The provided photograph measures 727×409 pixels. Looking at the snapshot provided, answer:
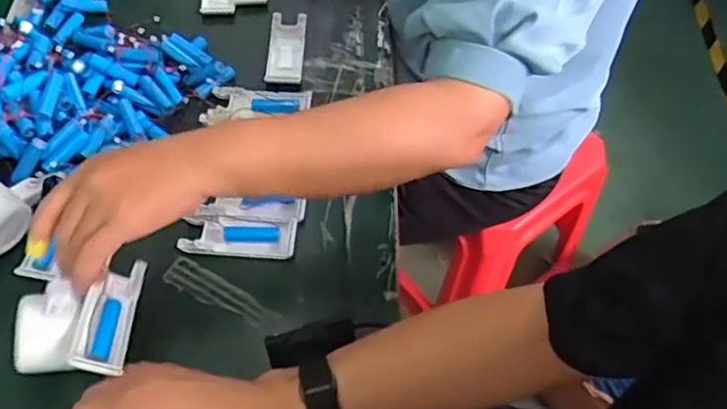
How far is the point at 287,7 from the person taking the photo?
0.746 m

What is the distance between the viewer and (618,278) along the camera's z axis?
406 millimetres

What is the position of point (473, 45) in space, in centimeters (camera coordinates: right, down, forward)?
(8.3, -12.1, 47.9)

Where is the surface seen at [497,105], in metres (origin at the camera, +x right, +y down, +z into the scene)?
(0.105, -0.078, 0.494)

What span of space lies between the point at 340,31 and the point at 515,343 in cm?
42.8

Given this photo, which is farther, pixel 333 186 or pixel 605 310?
pixel 333 186

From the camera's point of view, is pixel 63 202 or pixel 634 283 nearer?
pixel 634 283

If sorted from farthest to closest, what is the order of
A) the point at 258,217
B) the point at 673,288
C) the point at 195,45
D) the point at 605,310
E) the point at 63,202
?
the point at 195,45 > the point at 258,217 > the point at 63,202 > the point at 605,310 > the point at 673,288

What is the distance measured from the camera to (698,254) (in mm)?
362

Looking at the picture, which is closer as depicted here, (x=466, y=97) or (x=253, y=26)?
(x=466, y=97)

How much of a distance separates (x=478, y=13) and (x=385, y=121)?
111 mm

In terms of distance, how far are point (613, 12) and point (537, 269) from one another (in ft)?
3.007

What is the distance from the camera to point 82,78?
2.130 ft

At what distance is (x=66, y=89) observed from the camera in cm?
62.8

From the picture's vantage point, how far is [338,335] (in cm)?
49.6

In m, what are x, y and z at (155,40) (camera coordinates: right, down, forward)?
(-0.223, -0.175, 0.668)

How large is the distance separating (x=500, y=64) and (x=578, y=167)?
588 millimetres

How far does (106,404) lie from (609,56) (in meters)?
0.598

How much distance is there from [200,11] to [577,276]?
54.3 centimetres

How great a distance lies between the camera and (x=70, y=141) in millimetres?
598

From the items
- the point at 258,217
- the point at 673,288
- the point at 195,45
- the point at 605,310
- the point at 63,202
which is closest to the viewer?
the point at 673,288

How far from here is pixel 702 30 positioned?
1.964 metres

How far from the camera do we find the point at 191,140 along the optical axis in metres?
0.447
